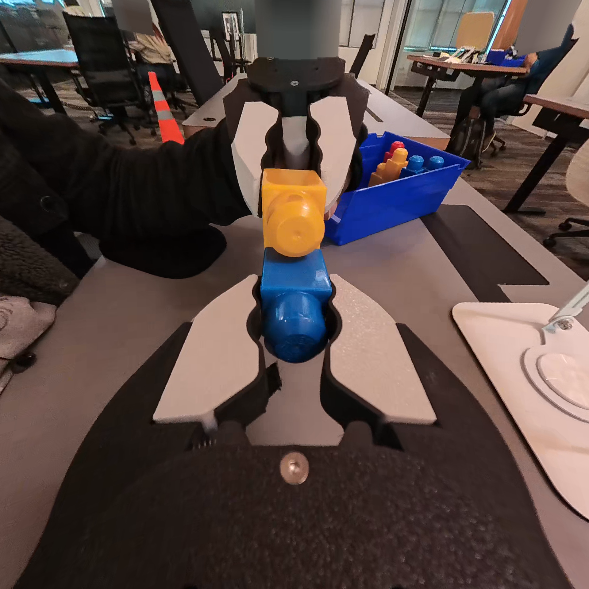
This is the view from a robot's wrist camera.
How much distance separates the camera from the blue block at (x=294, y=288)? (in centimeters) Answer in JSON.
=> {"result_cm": 10.9}
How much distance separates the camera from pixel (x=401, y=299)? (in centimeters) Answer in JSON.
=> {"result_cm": 34.5}
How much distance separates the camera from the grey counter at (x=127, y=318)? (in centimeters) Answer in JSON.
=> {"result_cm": 30.2}
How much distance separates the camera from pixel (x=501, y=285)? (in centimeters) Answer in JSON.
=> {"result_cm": 37.6}
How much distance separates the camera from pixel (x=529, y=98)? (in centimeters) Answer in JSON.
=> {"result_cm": 156.2}
